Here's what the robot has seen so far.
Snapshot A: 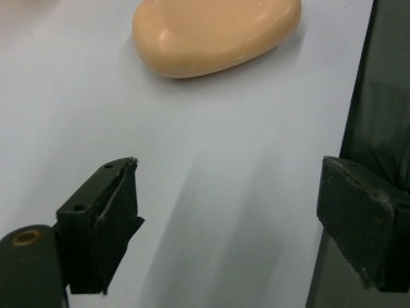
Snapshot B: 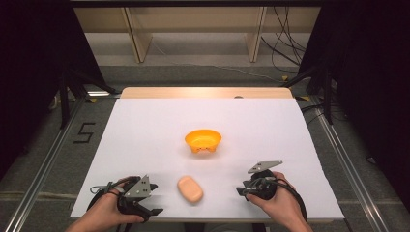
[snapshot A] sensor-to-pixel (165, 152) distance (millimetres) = 146
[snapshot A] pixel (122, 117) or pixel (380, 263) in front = pixel (380, 263)
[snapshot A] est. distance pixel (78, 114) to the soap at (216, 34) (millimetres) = 89
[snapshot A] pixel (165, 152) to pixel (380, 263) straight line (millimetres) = 105
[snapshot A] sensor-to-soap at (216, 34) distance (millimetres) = 141
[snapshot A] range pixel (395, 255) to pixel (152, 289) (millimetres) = 98
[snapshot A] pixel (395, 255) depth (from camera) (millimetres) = 65
